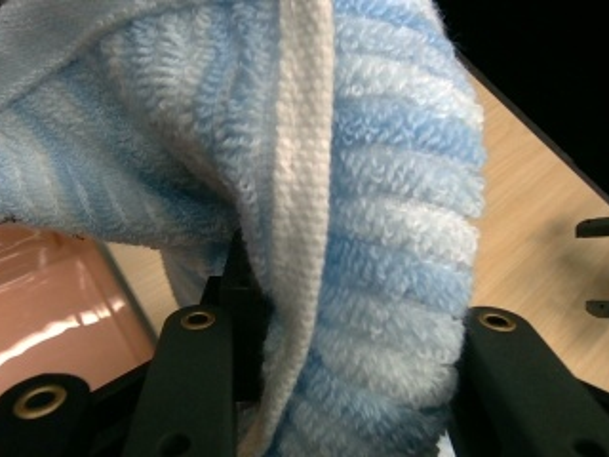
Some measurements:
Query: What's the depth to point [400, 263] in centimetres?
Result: Estimated at 6.6 cm.
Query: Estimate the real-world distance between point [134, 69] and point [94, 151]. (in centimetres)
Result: approx 2.4 cm
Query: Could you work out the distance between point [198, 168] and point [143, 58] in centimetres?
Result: It's about 2.2 cm.
